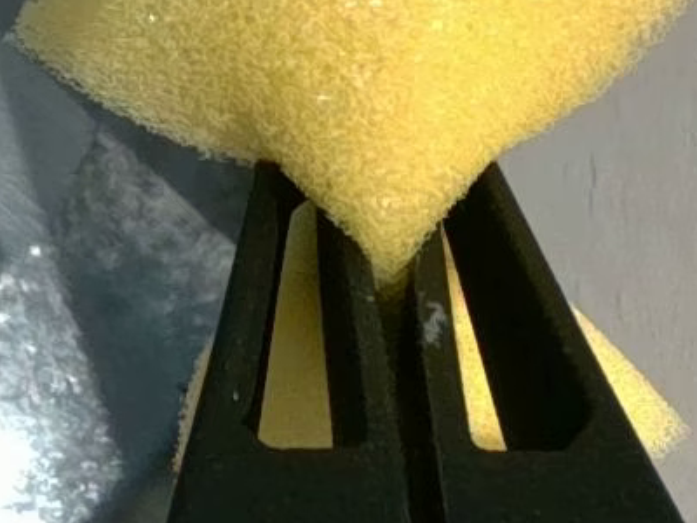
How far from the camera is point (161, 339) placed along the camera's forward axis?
1.675ft

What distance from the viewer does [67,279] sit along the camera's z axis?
19.46 inches

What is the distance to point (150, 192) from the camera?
1.699 ft

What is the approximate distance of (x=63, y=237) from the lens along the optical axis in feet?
1.63

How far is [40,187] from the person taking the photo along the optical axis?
496 mm

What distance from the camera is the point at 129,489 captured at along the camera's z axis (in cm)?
49.4

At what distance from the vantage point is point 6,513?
46.6 centimetres
